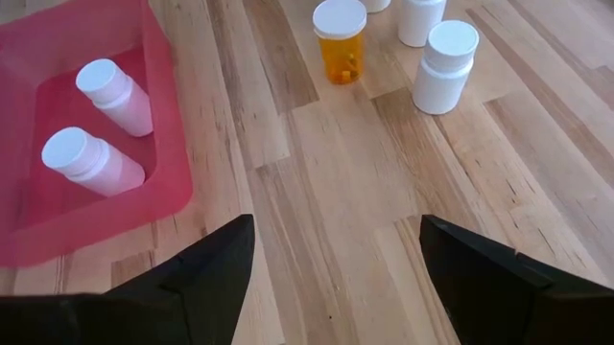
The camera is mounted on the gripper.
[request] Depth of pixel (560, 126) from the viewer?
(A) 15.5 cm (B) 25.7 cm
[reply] B
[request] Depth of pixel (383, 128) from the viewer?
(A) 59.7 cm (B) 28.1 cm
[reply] B
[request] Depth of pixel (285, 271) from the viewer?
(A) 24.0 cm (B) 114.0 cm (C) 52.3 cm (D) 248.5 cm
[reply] A
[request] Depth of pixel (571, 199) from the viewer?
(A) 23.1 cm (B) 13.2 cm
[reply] A
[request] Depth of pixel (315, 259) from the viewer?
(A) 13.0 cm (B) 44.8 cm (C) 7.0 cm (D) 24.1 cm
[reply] D
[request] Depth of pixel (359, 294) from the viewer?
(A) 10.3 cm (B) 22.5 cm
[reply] B
